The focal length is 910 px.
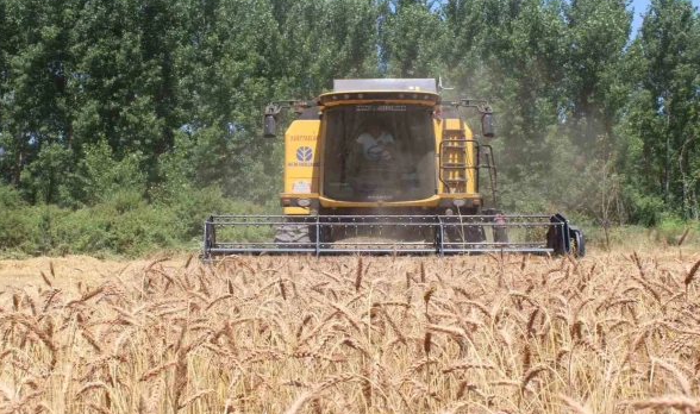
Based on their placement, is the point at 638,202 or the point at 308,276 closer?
the point at 308,276

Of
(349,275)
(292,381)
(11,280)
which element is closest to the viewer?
(292,381)

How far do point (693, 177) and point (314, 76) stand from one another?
1488 cm

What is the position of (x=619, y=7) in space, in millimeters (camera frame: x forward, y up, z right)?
(34784, 7587, 10254)

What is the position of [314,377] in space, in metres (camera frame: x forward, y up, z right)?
(3.18, -0.59, -0.12)

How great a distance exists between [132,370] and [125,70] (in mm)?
26765

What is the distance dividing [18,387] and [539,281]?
3.06 m

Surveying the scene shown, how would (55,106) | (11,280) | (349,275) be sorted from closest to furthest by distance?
1. (349,275)
2. (11,280)
3. (55,106)

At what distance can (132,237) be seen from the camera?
17.1 m

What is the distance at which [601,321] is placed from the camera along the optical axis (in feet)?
11.8

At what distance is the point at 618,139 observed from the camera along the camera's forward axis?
2929 centimetres

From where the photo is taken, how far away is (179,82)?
97.2 ft

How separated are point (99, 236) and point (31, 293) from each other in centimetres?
976

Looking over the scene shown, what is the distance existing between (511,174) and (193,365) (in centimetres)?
2774

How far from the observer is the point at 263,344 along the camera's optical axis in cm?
354

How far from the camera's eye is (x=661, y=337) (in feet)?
13.1

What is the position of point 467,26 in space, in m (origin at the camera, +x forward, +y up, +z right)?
(34.98, 6.92, 4.49)

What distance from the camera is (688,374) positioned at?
2837 millimetres

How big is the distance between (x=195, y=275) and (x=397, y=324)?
210 centimetres

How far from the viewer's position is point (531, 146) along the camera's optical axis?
30.2 m

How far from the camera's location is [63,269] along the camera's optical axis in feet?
40.5

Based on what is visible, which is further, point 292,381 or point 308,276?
point 308,276
